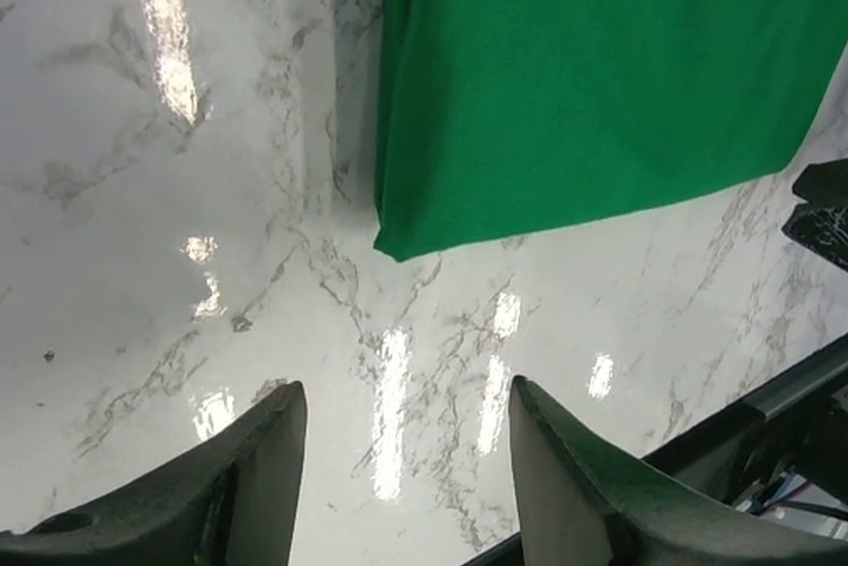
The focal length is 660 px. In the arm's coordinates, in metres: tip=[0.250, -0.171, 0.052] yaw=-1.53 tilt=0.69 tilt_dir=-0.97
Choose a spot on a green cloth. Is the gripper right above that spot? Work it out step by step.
Green cloth: at (591, 61)
Where the gripper would land: (310, 312)
Gap right in the picture ≈ 0.077 m
Gap up in the picture ≈ 0.061 m
Picture right, in the arm's axes = (cos(yaw), sin(yaw)) = (cos(-1.53), sin(-1.53)) = (0.041, -0.999)
Picture up, in the arm's axes = (-sin(yaw), cos(yaw)) = (0.999, 0.041)
Move = gap right * picture right + gap up * picture up = 0.077 * (0.041, -0.999) + 0.061 * (0.999, 0.041) = (0.064, -0.074) m
New position = tip + move = (0.250, -0.171) + (0.064, -0.074) = (0.314, -0.245) m
Distance to move = sqrt(0.064^2 + (-0.074)^2) = 0.098 m
Lined up (within 0.02 m)? 0.098 >= 0.02, so no
